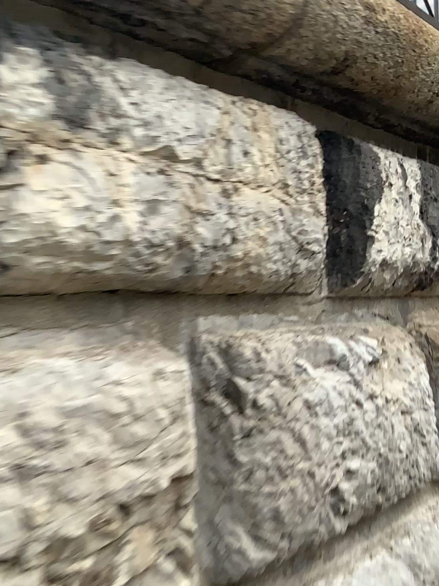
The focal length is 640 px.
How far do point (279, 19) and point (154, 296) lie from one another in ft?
1.54

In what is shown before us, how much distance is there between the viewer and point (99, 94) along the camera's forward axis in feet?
2.66

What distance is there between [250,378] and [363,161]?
56 centimetres

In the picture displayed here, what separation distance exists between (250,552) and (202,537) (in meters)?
0.09

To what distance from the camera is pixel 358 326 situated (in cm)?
132

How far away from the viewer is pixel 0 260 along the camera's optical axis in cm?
74

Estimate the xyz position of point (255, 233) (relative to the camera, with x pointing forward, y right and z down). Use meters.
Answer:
(1.02, 0.06, -0.10)

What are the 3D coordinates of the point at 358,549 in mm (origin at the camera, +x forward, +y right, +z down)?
(1226, 265, 489)

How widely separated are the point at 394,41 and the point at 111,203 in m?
0.70

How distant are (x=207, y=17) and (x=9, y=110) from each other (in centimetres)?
35

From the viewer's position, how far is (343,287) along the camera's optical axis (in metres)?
1.32

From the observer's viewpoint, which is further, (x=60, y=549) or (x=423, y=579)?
(x=423, y=579)

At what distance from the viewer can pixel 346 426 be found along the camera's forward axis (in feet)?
3.74

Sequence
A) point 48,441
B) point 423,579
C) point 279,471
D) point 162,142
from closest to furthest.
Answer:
point 48,441
point 162,142
point 279,471
point 423,579

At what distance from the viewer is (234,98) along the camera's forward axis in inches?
40.0

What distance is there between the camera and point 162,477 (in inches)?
32.3

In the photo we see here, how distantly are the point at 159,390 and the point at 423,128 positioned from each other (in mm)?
1127

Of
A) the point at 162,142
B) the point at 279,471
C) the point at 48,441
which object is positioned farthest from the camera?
the point at 279,471

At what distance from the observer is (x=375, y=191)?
1326 mm

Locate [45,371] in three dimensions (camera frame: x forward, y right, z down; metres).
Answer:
(0.73, -0.20, 0.09)

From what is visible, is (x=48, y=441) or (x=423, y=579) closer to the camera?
(x=48, y=441)

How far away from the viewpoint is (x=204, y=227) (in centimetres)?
93
